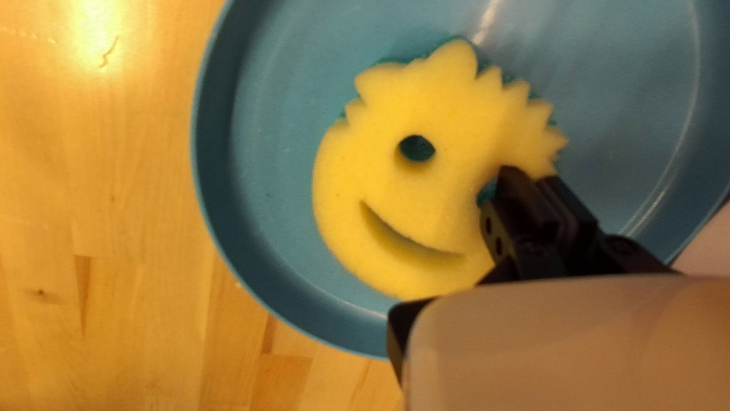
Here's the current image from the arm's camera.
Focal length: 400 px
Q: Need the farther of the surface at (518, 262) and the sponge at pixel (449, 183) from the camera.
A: I think the sponge at pixel (449, 183).
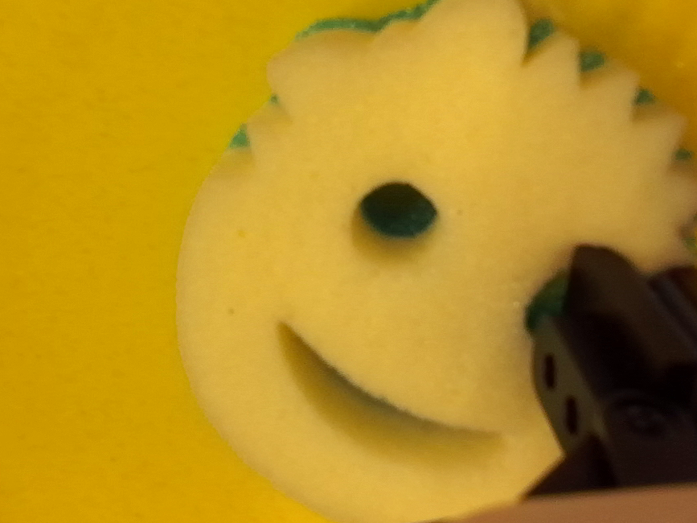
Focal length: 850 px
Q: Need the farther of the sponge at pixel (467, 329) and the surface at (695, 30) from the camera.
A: I think the surface at (695, 30).
